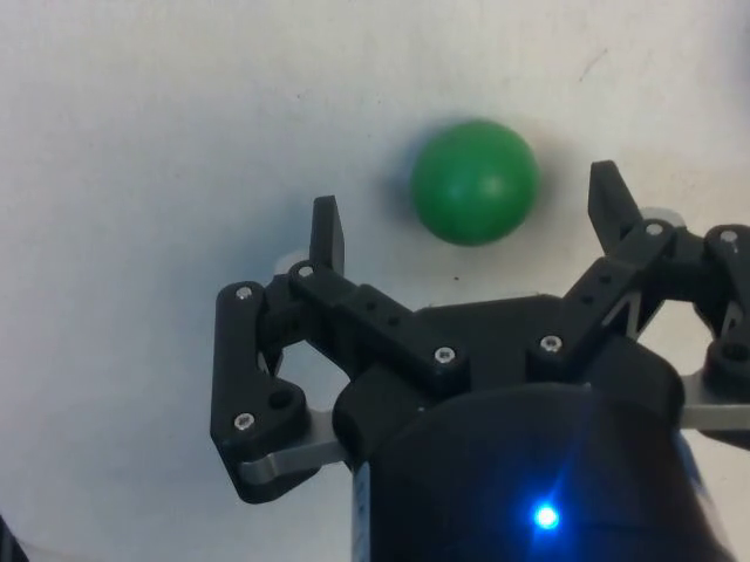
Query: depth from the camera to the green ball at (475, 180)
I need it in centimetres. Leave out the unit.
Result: 23.1
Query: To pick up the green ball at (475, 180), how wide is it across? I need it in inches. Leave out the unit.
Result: 1.7
